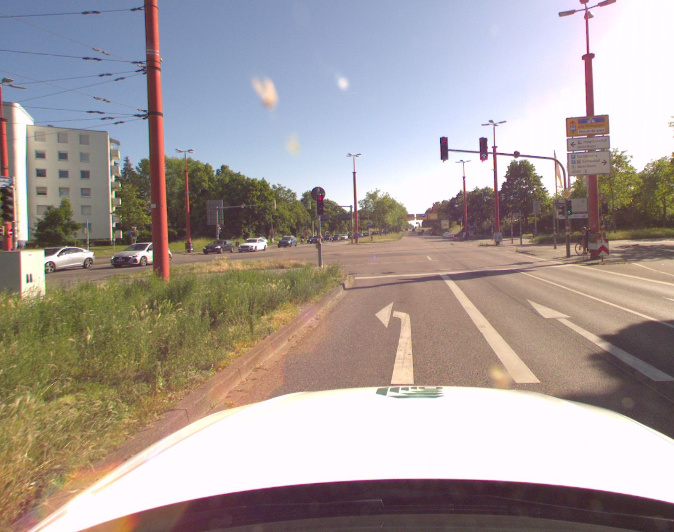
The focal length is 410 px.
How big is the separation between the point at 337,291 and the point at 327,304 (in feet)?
4.77

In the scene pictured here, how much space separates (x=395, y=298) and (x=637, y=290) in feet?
19.3

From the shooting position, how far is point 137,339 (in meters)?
4.79

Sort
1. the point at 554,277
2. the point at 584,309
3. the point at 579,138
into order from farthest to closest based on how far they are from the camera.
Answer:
the point at 579,138 → the point at 554,277 → the point at 584,309

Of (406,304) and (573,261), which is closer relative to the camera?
(406,304)

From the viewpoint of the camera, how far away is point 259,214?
258 feet

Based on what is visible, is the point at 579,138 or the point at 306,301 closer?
the point at 306,301

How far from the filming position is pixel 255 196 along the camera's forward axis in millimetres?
75393

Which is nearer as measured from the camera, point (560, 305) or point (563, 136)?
point (560, 305)

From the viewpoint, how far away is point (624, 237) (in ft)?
131

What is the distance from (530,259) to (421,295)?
13651mm

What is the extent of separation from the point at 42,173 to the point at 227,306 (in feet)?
264

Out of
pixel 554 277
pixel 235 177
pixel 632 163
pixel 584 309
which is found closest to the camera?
pixel 584 309

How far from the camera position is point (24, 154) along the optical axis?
6782 cm

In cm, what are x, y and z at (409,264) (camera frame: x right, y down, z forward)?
(358, -6, 1940)

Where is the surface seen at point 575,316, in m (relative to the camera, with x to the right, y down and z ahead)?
(4.19, 0.89, 6.65)

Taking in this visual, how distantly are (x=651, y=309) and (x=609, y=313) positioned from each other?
3.47 feet

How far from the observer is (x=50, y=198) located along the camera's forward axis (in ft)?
229

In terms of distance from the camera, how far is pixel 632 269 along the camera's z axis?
13675mm

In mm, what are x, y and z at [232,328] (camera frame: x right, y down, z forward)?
(-1406, 849, 6210)

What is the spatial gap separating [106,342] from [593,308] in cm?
777

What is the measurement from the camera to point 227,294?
6.96 metres

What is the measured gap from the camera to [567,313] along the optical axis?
22.7 feet
